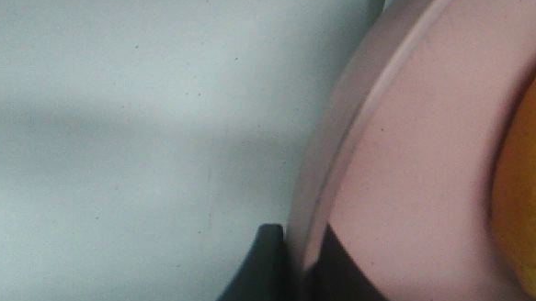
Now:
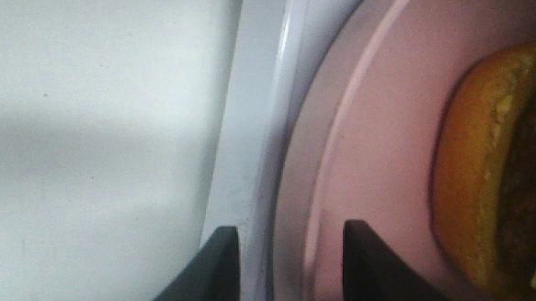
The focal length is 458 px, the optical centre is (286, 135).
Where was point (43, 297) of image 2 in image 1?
[221, 218]
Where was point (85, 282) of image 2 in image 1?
[247, 210]
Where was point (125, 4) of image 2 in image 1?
[291, 0]
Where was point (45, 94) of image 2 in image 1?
[236, 66]
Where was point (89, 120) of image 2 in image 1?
[260, 87]
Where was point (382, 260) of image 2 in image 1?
on the gripper
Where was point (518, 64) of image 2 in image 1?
out of view
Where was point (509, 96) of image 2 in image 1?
out of view
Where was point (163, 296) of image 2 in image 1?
on the gripper
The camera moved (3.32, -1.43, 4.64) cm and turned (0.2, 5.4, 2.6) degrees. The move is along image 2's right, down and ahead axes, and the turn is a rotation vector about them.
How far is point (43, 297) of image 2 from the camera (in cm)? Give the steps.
Same point in image 1: (221, 218)
Lens distortion: small
Corrected for the turn = (221, 218) rotated by (-0.2, -5.4, -2.6) degrees = (180, 225)
Disparity in x = 180 - 43 = 137 px
Pixels from centre = 180 - 286 = -106 px
Depth = (focal length · move right - pixels from centre · move ahead) / disparity = (458 · 3.32 - (-106) · 4.64) / 137 = (1520.56 - (-491.84)) / 137 = 2012.4 / 137 = 14.7 cm
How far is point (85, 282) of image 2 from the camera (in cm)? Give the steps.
Same point in image 1: (247, 210)
Lens distortion: small
Corrected for the turn = (247, 210) rotated by (-0.2, -5.4, -2.6) degrees = (207, 215)
Disparity in x = 207 - 85 = 122 px
Pixels from centre = 207 - 286 = -79 px
Depth = (focal length · move right - pixels from centre · move ahead) / disparity = (458 · 3.32 - (-79) · 4.64) / 122 = (1520.56 - (-366.56)) / 122 = 1887.12 / 122 = 15.5 cm
